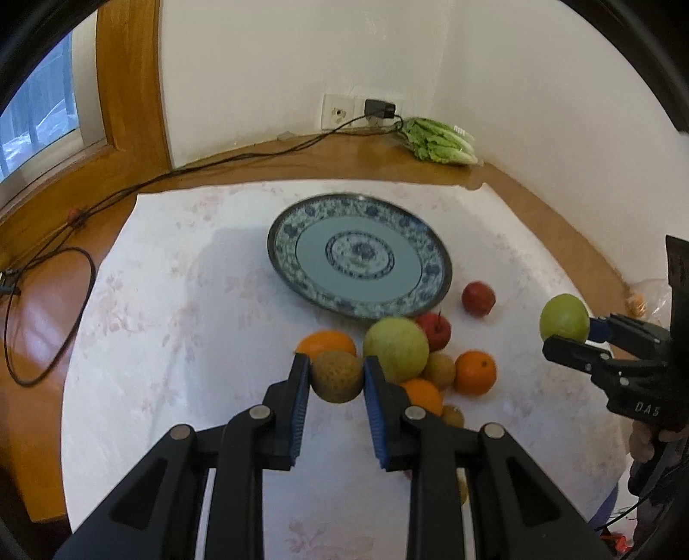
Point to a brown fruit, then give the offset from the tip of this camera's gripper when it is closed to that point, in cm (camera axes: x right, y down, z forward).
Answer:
[337,376], offset (0.2, 0.0, -2.3)

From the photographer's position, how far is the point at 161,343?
169 millimetres

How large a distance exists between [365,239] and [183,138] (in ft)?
1.190

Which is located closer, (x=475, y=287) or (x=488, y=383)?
(x=488, y=383)

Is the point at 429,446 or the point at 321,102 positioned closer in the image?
the point at 429,446

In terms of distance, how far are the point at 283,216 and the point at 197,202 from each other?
135mm

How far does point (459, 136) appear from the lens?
48.4 cm

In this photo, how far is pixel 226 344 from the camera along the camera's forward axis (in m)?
0.178

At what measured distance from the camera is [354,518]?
115 mm

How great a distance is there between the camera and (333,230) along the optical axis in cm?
26.7

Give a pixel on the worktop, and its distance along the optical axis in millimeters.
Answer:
(172,345), 170 millimeters

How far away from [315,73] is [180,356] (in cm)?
54.3

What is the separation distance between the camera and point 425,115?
25.68 inches

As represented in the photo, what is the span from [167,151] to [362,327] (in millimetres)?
416

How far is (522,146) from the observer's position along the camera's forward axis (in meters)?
0.488

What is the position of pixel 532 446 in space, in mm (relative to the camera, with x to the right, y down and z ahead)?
(165, 127, 145)

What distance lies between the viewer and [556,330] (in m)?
0.132

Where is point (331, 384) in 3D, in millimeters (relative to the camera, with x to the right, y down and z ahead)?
(-1, 38, 107)

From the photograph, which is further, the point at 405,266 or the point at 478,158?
the point at 478,158
